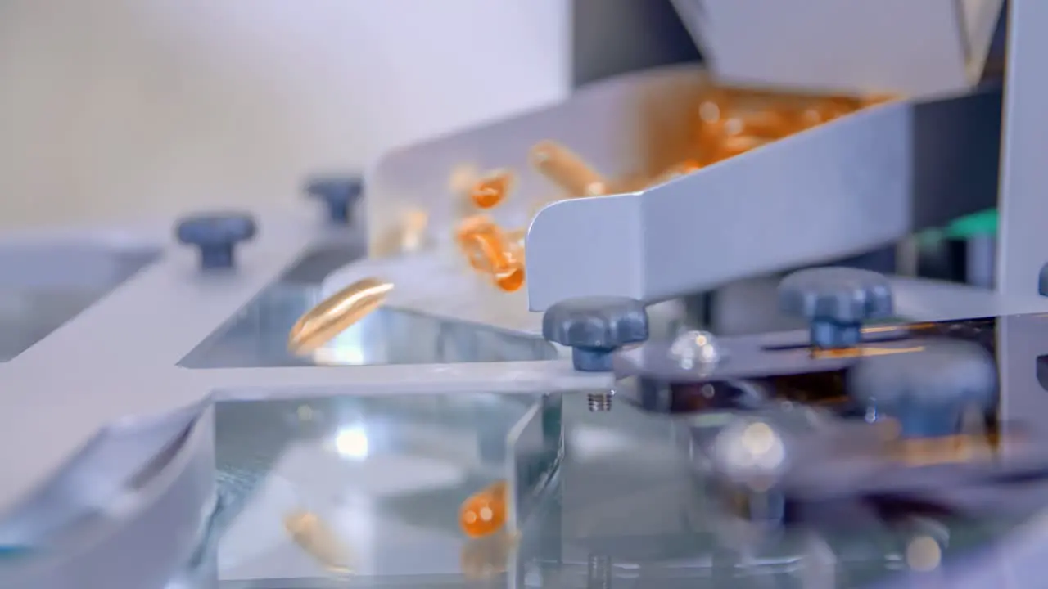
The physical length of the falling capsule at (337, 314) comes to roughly 1.0 inches.
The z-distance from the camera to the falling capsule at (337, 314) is 15.7 inches.
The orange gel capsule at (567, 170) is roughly 0.3 inches across.
